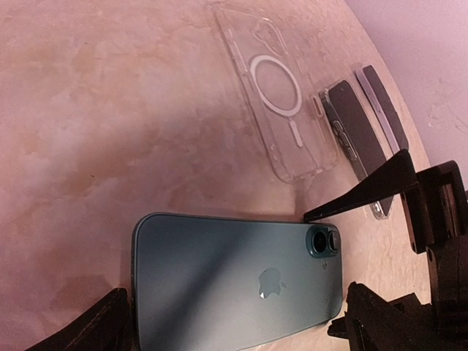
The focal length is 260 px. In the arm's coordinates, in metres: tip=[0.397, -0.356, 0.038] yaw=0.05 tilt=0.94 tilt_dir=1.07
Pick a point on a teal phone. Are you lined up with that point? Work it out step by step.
Teal phone: at (234, 282)
Where the gripper would land if lowered vertically: (210, 297)
Offset right in the picture ≈ 0.013 m
Offset up in the picture ≈ 0.006 m
Picture right, in the arm's axes = (cos(yaw), sin(yaw)) = (cos(0.05), sin(0.05)) = (0.999, 0.050)
Picture up, in the arm's axes = (-sin(yaw), cos(yaw)) = (-0.050, 0.999)
Move = offset right * picture right + offset up * picture up = 0.013 * (0.999, 0.050) + 0.006 * (-0.050, 0.999) = (0.013, 0.007) m
Target = tip + move = (0.397, -0.356) + (0.013, 0.007) = (0.410, -0.349) m
Length of the move = sqrt(0.013^2 + 0.007^2) = 0.015 m
Lined up (within 0.02 m)? 0.015 < 0.02, so yes
